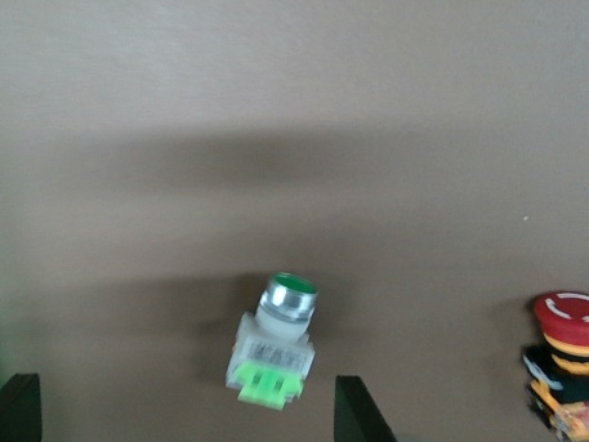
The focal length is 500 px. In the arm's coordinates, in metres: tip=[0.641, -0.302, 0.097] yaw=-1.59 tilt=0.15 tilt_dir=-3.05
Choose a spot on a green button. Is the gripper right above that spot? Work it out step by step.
Green button: at (275, 339)
Spot straight below the gripper: (198, 264)
Offset right in the picture ~ 0.040 m
Offset up in the picture ~ -0.035 m
Picture right, in the arm's axes = (cos(yaw), sin(yaw)) = (cos(-1.59), sin(-1.59)) = (-0.019, -1.000)
Picture up, in the arm's axes = (-sin(yaw), cos(yaw)) = (1.000, -0.019)
Move = offset right * picture right + offset up * picture up = 0.040 * (-0.019, -1.000) + (-0.035) * (1.000, -0.019) = (-0.036, -0.039) m
New position = tip + move = (0.641, -0.302) + (-0.036, -0.039) = (0.605, -0.341) m
Length of the move = sqrt((-0.036)**2 + (-0.039)**2) = 0.053 m
Lined up (within 0.02 m)? 0.053 >= 0.02, so no
